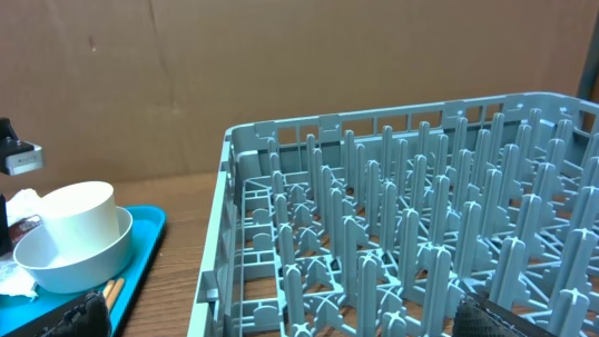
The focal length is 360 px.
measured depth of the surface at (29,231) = 38.4 cm
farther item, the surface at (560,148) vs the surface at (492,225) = The surface at (560,148)
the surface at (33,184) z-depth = 62.4 cm
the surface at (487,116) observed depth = 56.8 cm
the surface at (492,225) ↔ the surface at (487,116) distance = 24.5 cm
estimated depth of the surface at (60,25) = 52.0 cm
